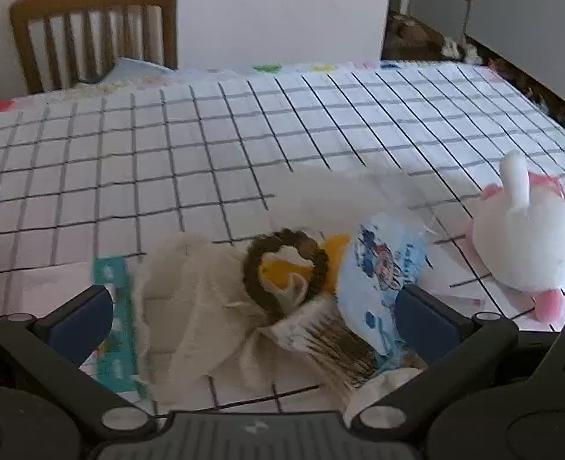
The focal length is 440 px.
<question>Locate the table with one point. If something is missing from the image, reply "null".</question>
<answer>column 201, row 145</answer>
<question>How far is pixel column 306, row 206 from where the picture was taken (metres)?</question>
<answer>0.388</answer>
<question>Give the pixel coordinates of a wooden chair. If something is missing from the image, reply "null".</question>
<answer>column 95, row 27</answer>
<question>At which pixel can you see a crumpled beige gauze cloth, and how far away, in metres? If something is missing from the image, reply "null".</question>
<answer>column 195, row 310, 0.269 m</answer>
<question>Is pixel column 189, row 297 less than 0.2 m away from where the picture was taken? (yes/no)</question>
<answer>no</answer>
